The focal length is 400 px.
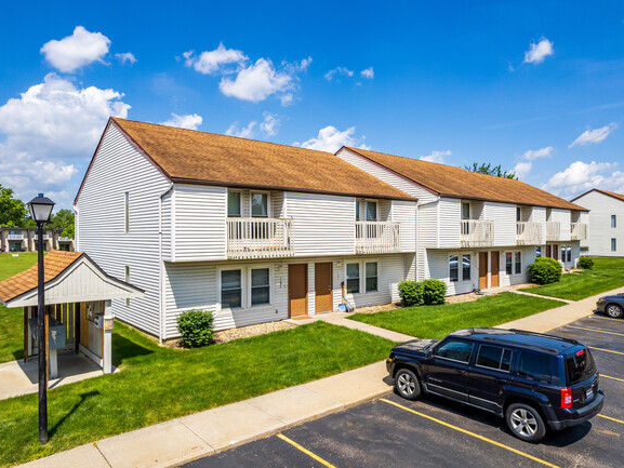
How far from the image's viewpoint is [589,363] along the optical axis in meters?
7.51

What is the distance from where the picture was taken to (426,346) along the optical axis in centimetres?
962

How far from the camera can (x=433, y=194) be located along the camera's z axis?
21.3 metres

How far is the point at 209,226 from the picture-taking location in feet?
46.9

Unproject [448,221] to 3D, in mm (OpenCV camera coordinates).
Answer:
(7368, -704, 21731)

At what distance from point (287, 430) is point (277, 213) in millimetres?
10004

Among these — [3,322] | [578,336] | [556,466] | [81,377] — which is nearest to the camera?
[556,466]

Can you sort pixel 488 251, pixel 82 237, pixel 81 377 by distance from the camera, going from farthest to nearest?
pixel 488 251 > pixel 82 237 > pixel 81 377

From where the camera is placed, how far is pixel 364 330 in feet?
50.6

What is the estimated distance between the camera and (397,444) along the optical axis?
24.1 feet

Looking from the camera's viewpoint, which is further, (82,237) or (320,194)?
(82,237)

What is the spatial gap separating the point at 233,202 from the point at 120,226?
18.4 ft

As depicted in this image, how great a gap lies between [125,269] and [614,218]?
57135 millimetres

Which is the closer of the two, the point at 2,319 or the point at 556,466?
the point at 556,466

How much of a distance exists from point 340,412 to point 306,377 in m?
1.94

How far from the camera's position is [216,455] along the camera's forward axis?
7.01 metres

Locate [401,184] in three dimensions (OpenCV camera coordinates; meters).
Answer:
(5.10, -2.83, 22.88)

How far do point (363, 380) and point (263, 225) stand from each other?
24.9 feet

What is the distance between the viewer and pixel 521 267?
94.1ft

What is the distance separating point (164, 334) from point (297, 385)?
6.27 m

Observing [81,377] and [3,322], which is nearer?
[81,377]

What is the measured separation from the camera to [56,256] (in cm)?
1199

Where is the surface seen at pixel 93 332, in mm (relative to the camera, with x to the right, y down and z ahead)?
(-6390, 2880, 11968)
